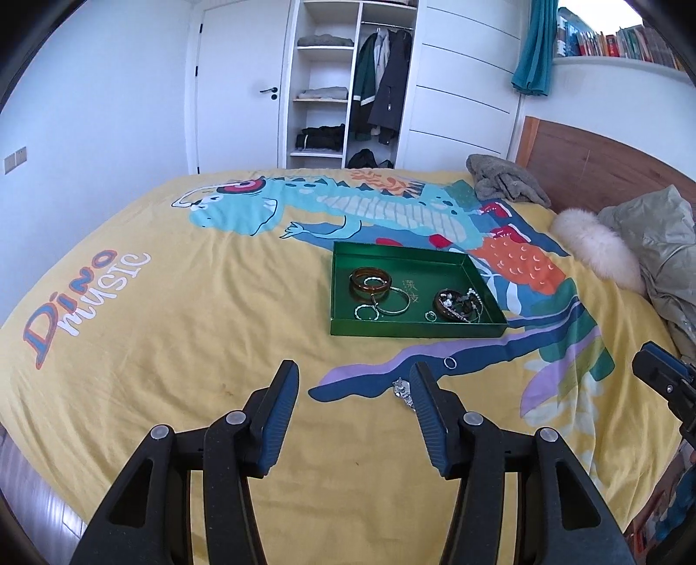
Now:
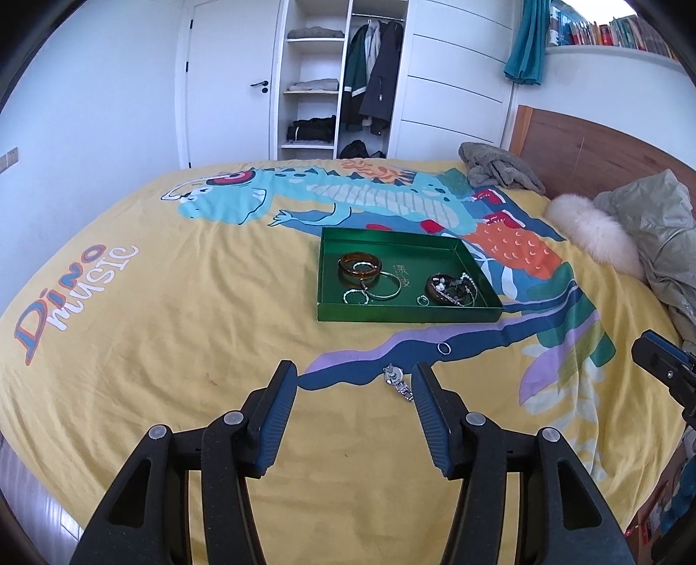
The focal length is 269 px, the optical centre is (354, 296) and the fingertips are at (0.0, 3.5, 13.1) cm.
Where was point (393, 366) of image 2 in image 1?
[402, 379]
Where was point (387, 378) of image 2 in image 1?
[396, 391]
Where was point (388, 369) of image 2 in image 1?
[397, 382]
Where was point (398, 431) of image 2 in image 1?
[406, 441]
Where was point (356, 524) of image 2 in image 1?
[365, 529]
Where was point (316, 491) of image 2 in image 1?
[326, 497]
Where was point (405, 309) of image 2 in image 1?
[413, 325]
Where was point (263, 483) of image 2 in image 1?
[275, 490]
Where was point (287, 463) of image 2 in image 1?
[299, 471]
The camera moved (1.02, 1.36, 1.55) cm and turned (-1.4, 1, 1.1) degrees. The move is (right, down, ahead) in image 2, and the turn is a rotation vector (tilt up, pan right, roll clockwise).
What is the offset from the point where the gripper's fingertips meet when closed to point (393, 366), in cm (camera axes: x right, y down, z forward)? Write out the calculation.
Match in image 1: (402, 379)
Lens distortion: small
Corrected for the turn = (402, 379) rotated by (1.4, -1, -1.1) degrees = (398, 371)
Disparity in x = 398 − 393 = 5 px, too small to triangulate
Estimated depth ≈ 32.9 cm
Right of the camera ≈ 5.0 cm
Down from the camera ≈ 8.9 cm
Offset = (right, down, depth) − fingertips = (5.0, 8.9, 32.9) − (0.0, 3.5, 13.1) = (5.0, 5.4, 19.8) cm
Between the fingers? no
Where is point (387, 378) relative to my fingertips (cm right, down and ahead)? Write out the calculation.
Match in image 1: (396, 391)
Lens distortion: small
Corrected for the turn = (396, 391) rotated by (1.4, -1, -1.1) degrees = (393, 383)
Disparity in x = 393 − 387 = 6 px, too small to triangulate
Estimated depth ≈ 31.6 cm
Right of the camera ≈ 4.1 cm
Down from the camera ≈ 10.0 cm
Offset = (right, down, depth) − fingertips = (4.1, 10.0, 31.6) − (0.0, 3.5, 13.1) = (4.1, 6.5, 18.5) cm
Between the fingers? no
